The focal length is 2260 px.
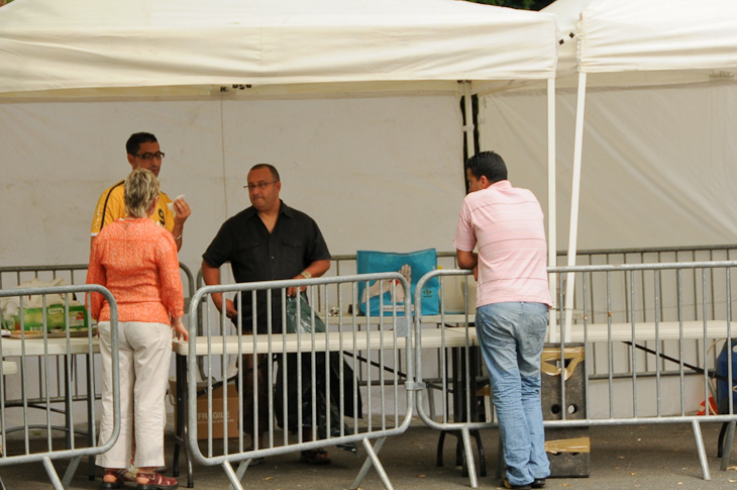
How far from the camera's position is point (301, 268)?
548 inches

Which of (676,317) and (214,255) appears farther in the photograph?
(676,317)

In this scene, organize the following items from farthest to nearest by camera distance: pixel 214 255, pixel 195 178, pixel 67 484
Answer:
pixel 195 178 → pixel 214 255 → pixel 67 484

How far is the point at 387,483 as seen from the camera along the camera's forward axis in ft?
38.7

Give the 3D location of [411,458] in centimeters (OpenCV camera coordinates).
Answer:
(27, 134, 1424)

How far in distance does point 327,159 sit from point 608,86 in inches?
89.5

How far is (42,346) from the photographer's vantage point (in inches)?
464

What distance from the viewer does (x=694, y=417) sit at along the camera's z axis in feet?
40.3

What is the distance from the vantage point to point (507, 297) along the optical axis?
38.1 feet

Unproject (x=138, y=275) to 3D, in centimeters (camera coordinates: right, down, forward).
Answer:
(-117, 15, 1153)

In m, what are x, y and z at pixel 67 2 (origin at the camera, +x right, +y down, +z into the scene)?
(-1.67, -1.35, 12.52)

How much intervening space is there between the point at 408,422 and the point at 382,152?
20.9 feet

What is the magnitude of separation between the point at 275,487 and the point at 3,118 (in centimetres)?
534

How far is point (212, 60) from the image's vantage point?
1192 centimetres

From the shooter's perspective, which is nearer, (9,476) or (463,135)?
(9,476)

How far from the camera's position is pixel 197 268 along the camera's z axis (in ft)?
57.2

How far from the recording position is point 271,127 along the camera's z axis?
697 inches

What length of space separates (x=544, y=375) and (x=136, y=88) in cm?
515

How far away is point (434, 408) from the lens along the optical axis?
16940mm

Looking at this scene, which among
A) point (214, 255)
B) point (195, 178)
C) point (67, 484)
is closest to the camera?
point (67, 484)

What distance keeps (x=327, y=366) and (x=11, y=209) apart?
19.6 feet

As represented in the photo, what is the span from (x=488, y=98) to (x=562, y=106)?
60cm

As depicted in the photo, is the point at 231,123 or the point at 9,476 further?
the point at 231,123
